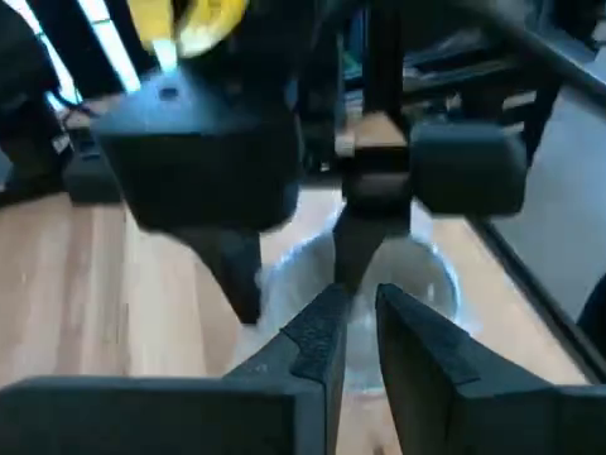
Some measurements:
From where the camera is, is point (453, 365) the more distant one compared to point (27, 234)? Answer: No.
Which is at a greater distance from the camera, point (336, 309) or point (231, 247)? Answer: Point (231, 247).
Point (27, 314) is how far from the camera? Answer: About 318 mm.
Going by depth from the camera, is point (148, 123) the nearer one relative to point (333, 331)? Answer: No.
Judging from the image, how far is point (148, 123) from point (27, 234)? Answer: About 337 mm.
